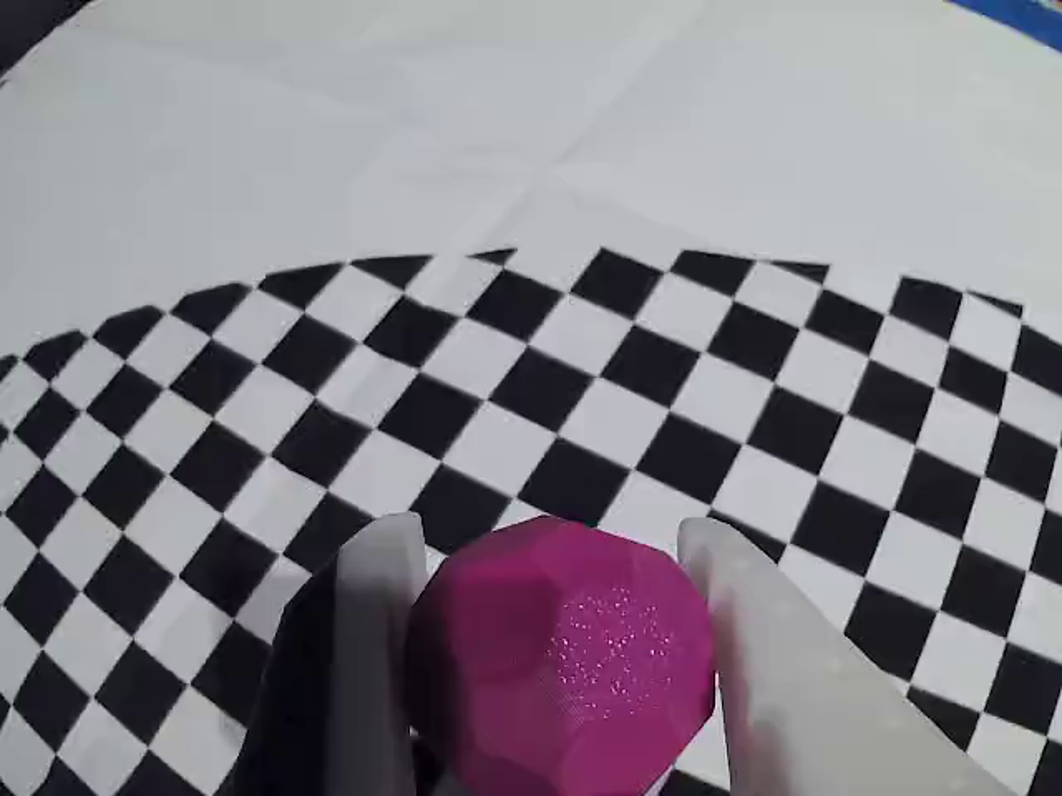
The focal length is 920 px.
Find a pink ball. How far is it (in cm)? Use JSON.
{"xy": [561, 655], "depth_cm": 8.2}
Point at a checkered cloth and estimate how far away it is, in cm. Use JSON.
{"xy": [196, 448], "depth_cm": 21.4}
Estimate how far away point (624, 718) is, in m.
0.082
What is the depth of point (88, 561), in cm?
19.4
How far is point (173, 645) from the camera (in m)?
0.184
